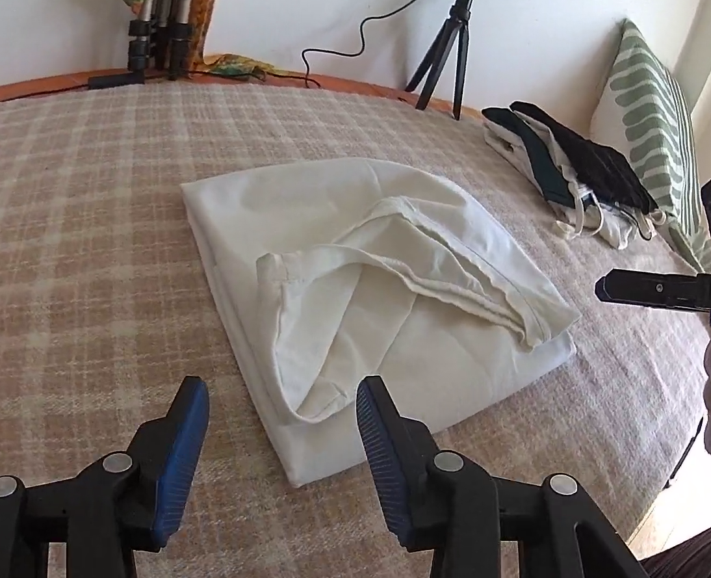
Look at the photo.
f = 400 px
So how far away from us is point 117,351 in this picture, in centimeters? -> about 16.4 cm
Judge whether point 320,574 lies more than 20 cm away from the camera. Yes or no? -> no
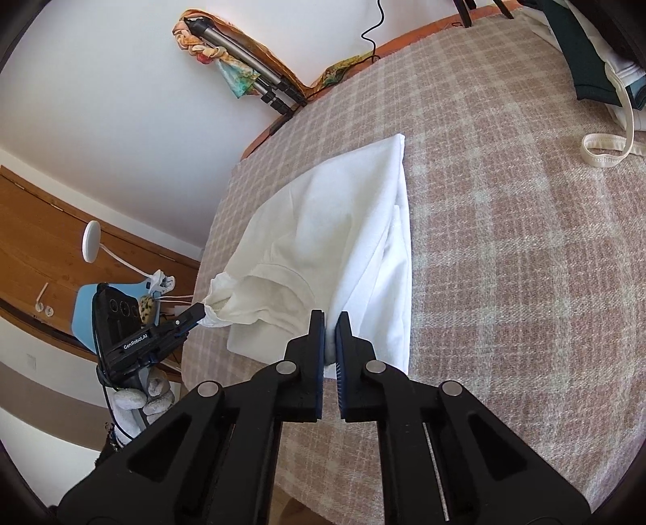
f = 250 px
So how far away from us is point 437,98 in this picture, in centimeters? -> about 19.2 cm
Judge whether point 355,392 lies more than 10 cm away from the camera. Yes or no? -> no
